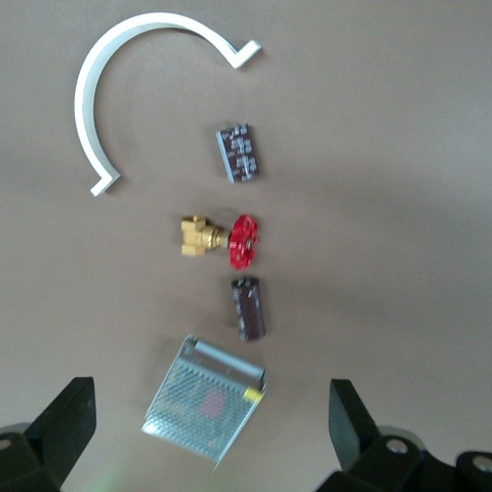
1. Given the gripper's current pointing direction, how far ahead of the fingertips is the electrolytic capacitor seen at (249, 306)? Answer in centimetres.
23.5
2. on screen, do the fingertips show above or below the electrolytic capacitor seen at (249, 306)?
below
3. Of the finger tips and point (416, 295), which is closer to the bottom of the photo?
the finger tips
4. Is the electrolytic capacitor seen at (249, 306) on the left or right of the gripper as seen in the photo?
right
